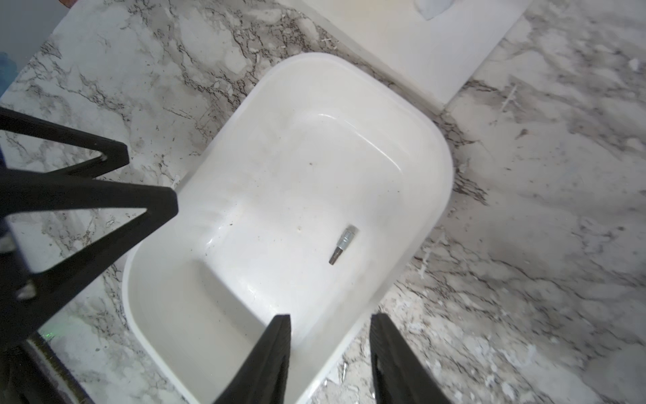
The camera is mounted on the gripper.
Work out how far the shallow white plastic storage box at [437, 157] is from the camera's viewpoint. 16 cm.
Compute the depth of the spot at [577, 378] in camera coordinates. Somewhere near 18 cm.
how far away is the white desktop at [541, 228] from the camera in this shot Estimated at 20 cm.
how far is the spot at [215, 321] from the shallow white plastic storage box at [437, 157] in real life About 24 cm, straight-line.
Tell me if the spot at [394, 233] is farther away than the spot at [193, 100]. No.
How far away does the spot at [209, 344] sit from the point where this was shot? 19 cm.
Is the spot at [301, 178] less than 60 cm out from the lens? Yes.
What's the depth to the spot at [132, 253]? It's 17 cm away.
